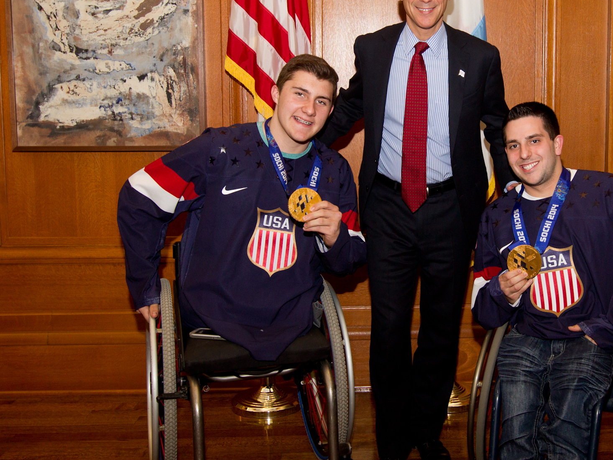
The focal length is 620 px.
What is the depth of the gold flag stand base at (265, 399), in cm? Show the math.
Opposite edges: (242, 419), (292, 389)
True size ≈ 29.0 cm
Size in pixels = √((292 − 242)² + (419 − 389)²) = 58 px
Depth = focal length × true size / size in pixels = 620 × 29.0 / 58 = 310.0 cm
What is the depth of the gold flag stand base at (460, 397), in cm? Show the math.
Opposite edges: (457, 381), (452, 413)
True size ≈ 16.8 cm
Size in pixels = √((457 − 452)² + (413 − 381)²) = 32 px
Depth = focal length × true size / size in pixels = 620 × 16.8 / 32 = 325.5 cm
